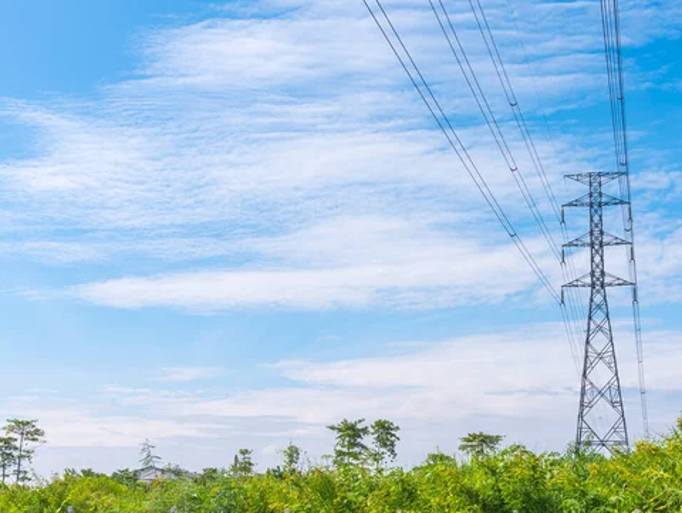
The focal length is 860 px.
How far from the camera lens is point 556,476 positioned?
15052 mm

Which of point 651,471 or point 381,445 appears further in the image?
point 381,445

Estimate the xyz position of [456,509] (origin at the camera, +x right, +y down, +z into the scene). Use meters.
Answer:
(2.01, 4.39, 14.83)

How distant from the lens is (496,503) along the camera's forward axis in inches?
576

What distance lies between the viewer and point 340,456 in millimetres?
19136

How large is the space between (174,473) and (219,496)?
3.76 metres

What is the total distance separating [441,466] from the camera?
15870 mm

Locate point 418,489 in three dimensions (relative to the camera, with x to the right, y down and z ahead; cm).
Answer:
(143, 430, 1579)

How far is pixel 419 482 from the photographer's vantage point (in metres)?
15.9

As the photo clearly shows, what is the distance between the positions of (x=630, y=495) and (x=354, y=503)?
5.14 metres

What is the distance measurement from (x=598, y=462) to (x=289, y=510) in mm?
5868

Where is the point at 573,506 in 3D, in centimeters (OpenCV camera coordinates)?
(389, 419, 1430)

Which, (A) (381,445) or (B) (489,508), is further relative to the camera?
(A) (381,445)

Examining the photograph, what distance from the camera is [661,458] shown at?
14.2 metres

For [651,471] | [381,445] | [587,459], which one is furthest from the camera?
[381,445]

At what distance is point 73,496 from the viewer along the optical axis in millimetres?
18810

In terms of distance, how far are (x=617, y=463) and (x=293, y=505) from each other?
5.99m

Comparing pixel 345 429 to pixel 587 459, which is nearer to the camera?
pixel 587 459

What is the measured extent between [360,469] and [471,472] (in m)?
2.50

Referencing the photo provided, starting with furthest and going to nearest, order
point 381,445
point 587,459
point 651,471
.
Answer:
point 381,445
point 587,459
point 651,471

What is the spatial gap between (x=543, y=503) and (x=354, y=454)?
469 centimetres

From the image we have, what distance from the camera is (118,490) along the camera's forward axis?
869 inches

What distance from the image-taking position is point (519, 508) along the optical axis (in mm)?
14497
